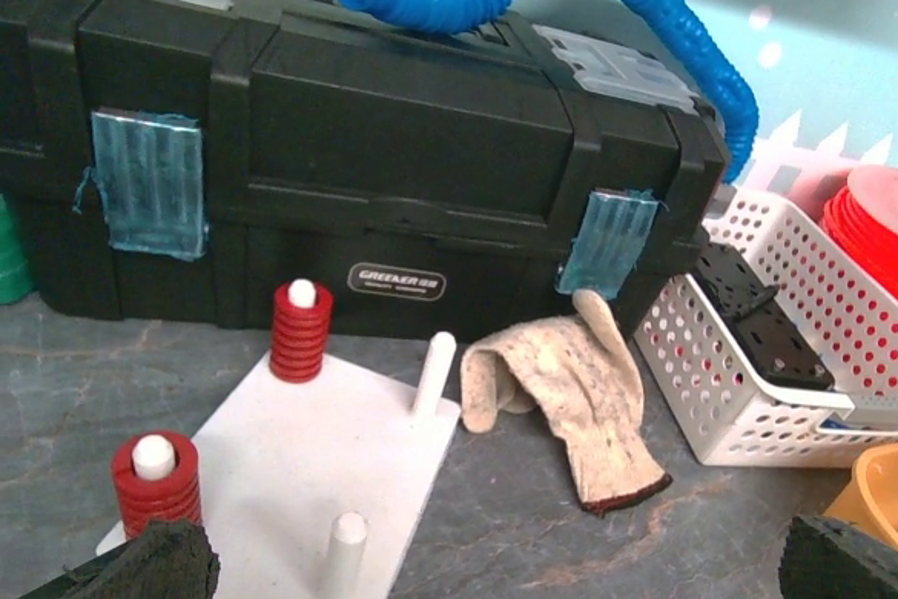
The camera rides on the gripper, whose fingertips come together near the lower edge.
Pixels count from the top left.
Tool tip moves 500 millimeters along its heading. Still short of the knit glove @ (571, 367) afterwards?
no
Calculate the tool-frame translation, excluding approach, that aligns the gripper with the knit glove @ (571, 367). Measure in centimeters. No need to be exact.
right 4 centimeters and down 9 centimeters
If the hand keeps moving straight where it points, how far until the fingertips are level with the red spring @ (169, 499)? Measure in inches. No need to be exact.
4 inches
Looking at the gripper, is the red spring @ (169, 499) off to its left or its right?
left
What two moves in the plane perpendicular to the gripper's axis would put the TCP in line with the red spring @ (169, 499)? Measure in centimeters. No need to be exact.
left 13 centimeters and down 7 centimeters
